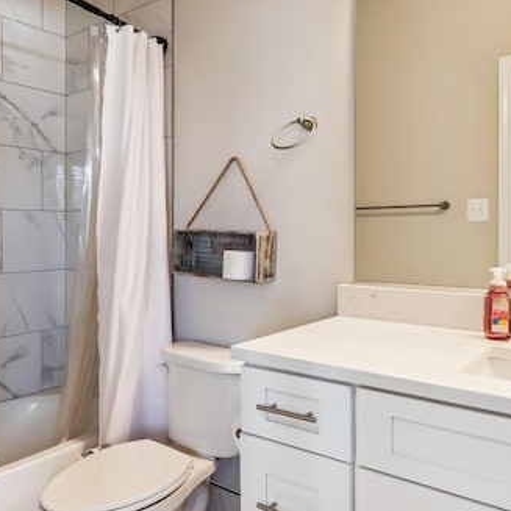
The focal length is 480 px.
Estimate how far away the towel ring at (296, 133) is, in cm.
164.2
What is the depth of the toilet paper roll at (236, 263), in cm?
168.4
